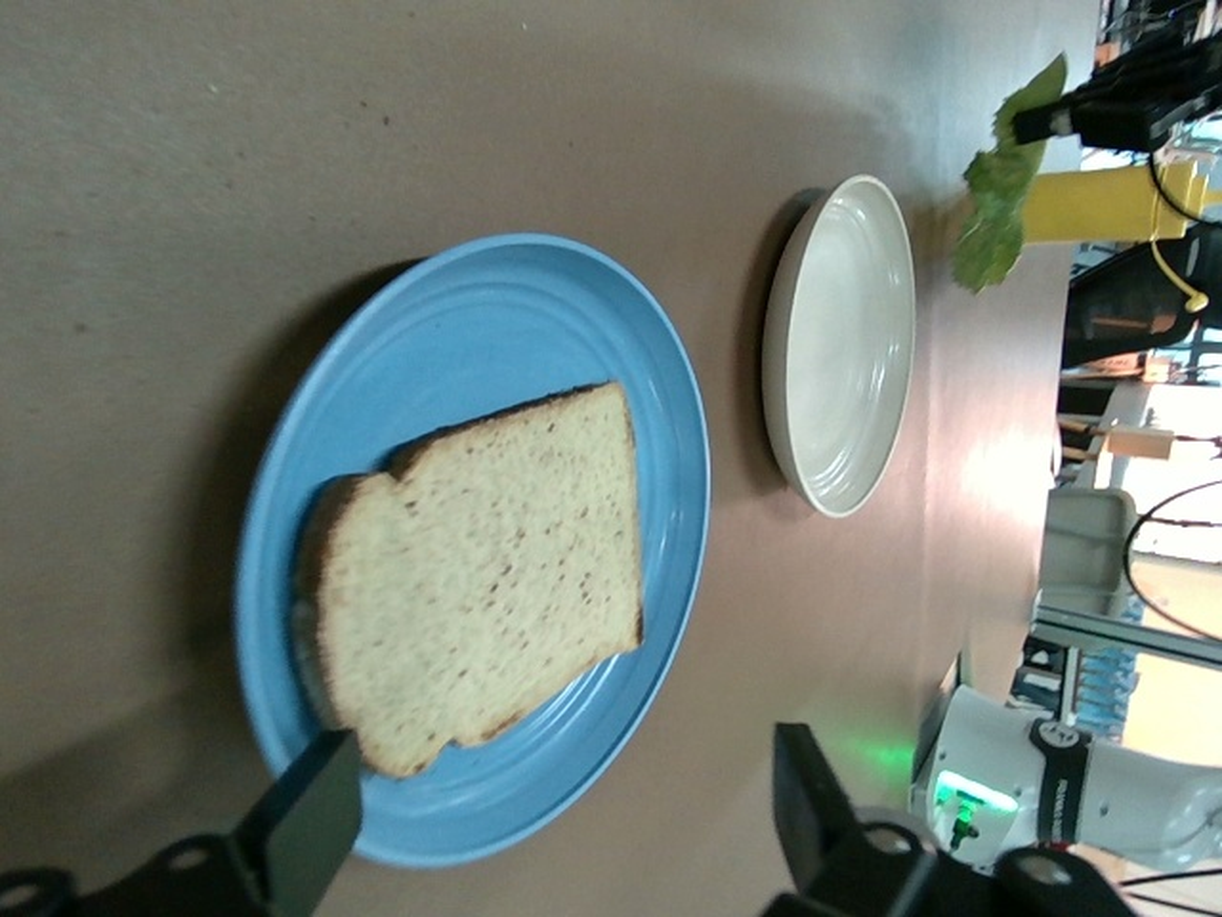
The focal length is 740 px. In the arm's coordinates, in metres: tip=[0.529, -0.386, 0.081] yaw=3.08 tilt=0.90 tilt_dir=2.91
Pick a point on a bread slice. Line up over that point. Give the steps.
Bread slice: at (468, 574)
Where the gripper would land: (379, 655)
Error right in the image ≈ 0.034 m
Error up in the image ≈ 0.014 m
Image right, in the arm's axes = (cos(yaw), sin(yaw)) = (cos(3.08), sin(3.08)) = (-0.998, 0.062)
Image up, in the arm's axes = (-sin(yaw), cos(yaw)) = (-0.062, -0.998)
Move = error right × image right + error up × image up = 0.034 × (-0.998, 0.062) + 0.014 × (-0.062, -0.998) = (-0.035, -0.012) m
Goal = tip + move = (0.529, -0.386) + (-0.035, -0.012) = (0.494, -0.398) m
Distance to move = √((-0.035)² + (-0.012)²) = 0.037 m
Lined up to begin with (within 0.02 m)? 0.037 ≥ 0.02, so no
